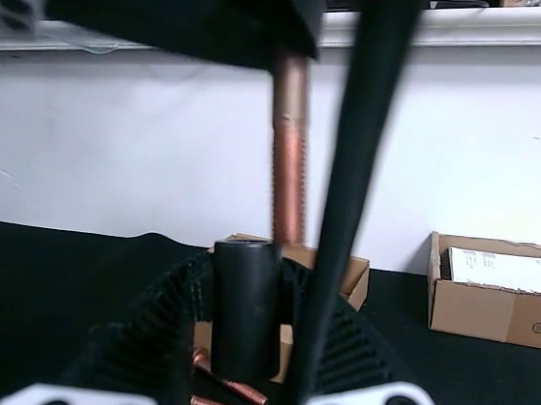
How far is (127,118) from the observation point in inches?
21.08

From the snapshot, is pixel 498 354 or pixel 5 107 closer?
pixel 498 354

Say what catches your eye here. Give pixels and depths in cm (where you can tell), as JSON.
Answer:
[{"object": "bolt", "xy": [288, 148], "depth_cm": 10.0}, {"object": "black sleeve", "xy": [246, 281], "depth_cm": 11.6}, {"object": "black cable", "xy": [355, 166]}]

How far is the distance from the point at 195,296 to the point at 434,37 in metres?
0.38

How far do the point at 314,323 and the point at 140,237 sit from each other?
0.52m

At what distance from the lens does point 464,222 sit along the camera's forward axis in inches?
18.02

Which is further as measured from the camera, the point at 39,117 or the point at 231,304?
the point at 39,117

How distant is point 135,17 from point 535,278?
1.398 feet

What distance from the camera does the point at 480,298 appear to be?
1.173 feet

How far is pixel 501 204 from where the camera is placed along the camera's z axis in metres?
0.44

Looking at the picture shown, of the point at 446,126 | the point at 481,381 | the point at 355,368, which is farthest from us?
the point at 446,126

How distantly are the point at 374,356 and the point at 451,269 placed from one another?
1.203 ft

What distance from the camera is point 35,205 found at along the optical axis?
0.62m

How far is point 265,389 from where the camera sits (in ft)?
1.03

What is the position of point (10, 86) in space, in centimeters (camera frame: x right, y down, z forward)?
(-33.9, -15.1, 57.1)

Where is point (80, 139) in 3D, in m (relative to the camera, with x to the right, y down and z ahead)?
(-0.244, -0.081, 0.564)

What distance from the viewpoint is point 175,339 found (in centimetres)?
9.4

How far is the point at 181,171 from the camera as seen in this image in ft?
1.76
